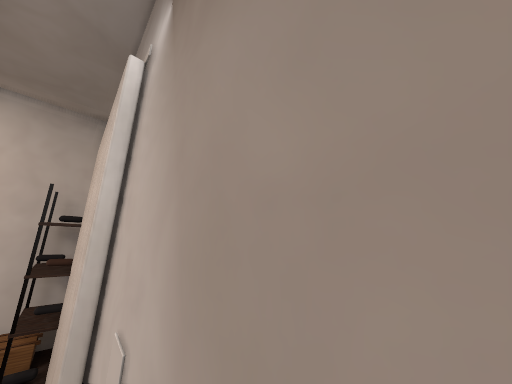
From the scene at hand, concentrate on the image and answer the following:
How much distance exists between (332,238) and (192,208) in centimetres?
22.6

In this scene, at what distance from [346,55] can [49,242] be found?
3207 mm

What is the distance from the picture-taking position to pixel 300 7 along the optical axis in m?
0.199

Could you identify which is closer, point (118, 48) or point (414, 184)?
point (414, 184)

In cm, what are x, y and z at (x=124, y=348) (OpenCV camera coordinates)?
(-28.6, 34.0, 44.1)

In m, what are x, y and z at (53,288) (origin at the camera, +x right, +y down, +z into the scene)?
(-2.214, 1.055, 2.220)

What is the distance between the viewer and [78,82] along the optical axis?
198.3cm

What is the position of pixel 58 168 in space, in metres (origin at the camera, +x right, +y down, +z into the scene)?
(-2.288, -0.272, 2.352)

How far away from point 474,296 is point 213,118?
0.311m

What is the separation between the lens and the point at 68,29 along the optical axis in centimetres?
144.3

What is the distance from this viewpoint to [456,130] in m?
0.097

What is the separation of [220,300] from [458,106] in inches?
9.27

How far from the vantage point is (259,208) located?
7.58 inches

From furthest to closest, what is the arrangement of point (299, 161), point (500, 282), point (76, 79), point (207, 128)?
point (76, 79), point (207, 128), point (299, 161), point (500, 282)

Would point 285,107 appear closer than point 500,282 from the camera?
No

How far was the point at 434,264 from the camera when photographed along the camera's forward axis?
0.094 meters

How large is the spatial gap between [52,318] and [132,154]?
2088 mm

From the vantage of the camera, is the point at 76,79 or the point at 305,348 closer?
the point at 305,348

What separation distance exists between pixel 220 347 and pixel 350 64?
271 millimetres

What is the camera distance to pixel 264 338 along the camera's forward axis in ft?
0.528

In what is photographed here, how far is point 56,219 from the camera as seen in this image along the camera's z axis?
2295 mm

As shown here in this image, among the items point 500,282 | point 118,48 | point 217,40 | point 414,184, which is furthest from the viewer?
point 118,48

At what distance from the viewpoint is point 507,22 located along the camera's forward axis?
90 millimetres
